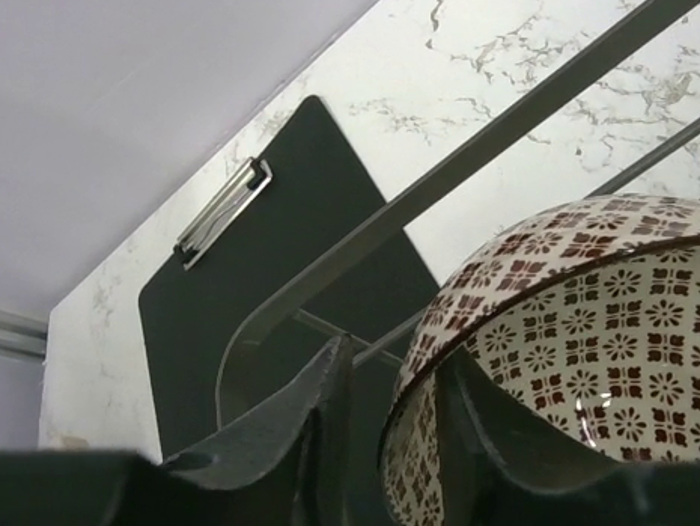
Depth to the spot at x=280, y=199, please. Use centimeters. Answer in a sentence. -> From where the picture was taken, the spot at x=280, y=199 is about 39.8 cm away.
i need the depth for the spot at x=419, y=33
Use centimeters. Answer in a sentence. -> Seen from the camera, the spot at x=419, y=33 lies at a depth of 36.4 cm.
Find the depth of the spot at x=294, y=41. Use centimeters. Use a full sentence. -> The distance from the camera to the spot at x=294, y=41 comes out to 42.5 cm.
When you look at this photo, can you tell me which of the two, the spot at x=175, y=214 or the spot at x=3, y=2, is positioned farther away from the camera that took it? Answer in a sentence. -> Of the two, the spot at x=175, y=214 and the spot at x=3, y=2, the farther is the spot at x=175, y=214.
